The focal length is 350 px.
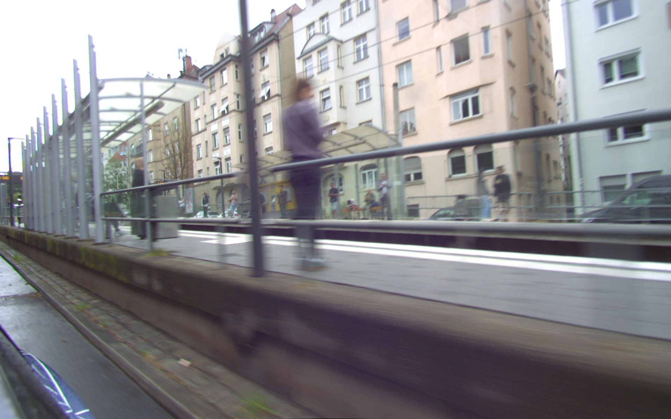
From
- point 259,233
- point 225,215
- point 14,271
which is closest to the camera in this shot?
point 225,215

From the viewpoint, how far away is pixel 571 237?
8.40 m

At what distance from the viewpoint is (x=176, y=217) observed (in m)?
4.06

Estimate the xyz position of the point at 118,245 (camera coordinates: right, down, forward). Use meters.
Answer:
(-3.57, 0.60, 5.88)

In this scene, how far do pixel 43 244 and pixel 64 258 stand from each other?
7.96ft

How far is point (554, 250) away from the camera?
361 inches

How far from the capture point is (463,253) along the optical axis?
11.6ft

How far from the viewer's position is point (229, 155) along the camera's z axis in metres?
38.7

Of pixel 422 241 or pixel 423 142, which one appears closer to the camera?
pixel 423 142

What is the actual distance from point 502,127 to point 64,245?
8.23m

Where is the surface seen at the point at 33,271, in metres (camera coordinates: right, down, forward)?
(-7.59, 1.58, 8.91)

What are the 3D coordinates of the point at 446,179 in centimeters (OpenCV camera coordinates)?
(738, -176, 2222)

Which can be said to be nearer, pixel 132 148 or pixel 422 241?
pixel 132 148

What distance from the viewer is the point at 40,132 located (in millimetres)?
10422

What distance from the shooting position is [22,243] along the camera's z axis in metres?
11.6

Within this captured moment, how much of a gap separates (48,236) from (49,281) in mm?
2353

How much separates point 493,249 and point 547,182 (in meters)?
19.6

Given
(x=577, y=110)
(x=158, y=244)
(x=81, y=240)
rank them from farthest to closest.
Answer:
(x=81, y=240) → (x=158, y=244) → (x=577, y=110)

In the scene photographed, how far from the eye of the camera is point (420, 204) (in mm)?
1923

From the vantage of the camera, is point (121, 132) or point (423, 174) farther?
point (121, 132)

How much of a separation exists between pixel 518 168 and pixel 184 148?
36668mm

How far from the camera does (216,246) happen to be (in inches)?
203

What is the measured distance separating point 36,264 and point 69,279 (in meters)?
4.24
